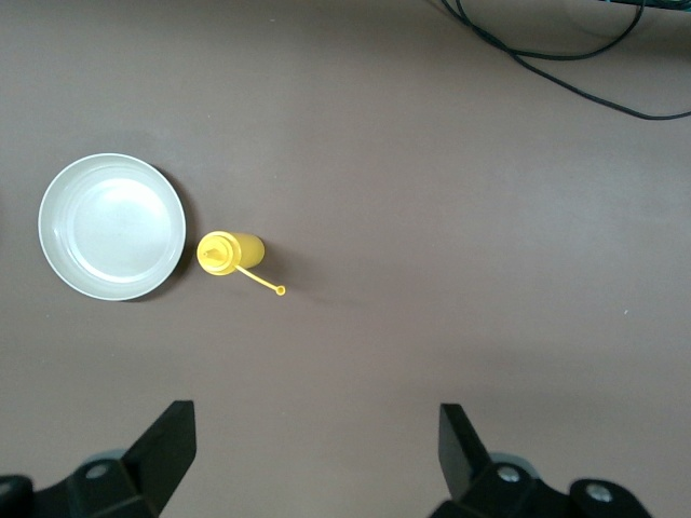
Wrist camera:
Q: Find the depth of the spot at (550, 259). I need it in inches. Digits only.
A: 23.3
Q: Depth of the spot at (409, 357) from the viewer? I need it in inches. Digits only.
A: 23.5
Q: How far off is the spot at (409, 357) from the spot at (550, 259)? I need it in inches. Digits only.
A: 9.6
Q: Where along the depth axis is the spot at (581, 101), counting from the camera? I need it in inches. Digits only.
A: 22.8
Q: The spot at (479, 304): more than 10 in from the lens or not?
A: yes
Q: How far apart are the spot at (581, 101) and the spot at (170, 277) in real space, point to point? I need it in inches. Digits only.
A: 24.8
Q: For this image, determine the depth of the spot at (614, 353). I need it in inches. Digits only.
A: 23.6
